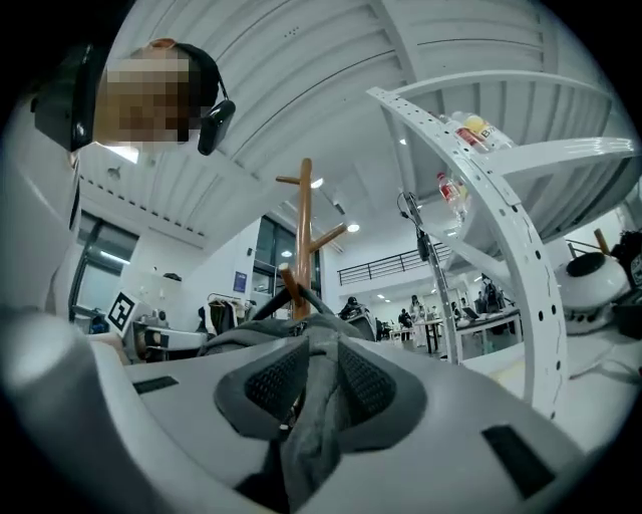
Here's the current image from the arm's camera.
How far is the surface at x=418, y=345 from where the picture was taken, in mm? around 4276 millimeters
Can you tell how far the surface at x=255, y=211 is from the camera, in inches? around 79 inches
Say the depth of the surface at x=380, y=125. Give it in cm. around 125 centimeters
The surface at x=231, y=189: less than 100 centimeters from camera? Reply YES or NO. NO
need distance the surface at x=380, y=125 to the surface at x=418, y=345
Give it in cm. around 606 centimeters
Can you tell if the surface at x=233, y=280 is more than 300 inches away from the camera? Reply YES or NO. NO
